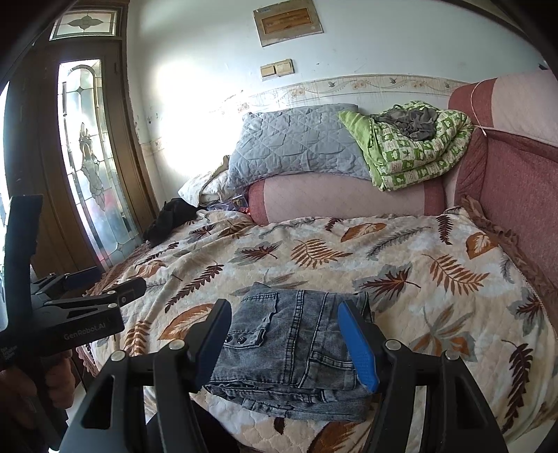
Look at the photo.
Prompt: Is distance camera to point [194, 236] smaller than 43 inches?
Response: Yes

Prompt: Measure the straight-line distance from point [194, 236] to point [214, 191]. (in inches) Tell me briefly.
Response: Close to 9.1 inches.

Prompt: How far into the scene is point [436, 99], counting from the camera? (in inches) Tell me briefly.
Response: Roughly 25.1 inches.

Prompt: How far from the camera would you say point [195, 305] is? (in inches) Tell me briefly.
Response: Somewhere near 18.1 inches.

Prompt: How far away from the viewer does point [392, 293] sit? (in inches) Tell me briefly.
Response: 15.0 inches from the camera.

